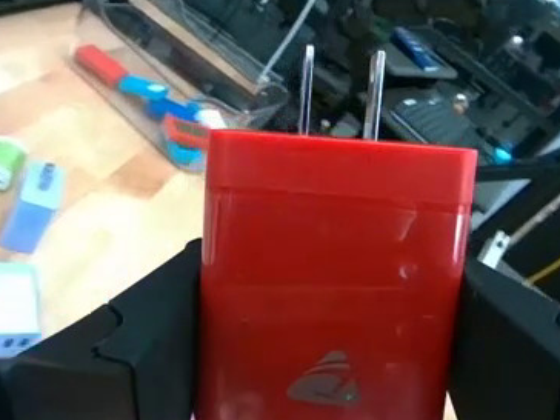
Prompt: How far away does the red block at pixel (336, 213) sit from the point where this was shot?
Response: Around 8.2cm.

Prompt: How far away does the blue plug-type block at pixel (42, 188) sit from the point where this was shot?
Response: Around 37.1cm.

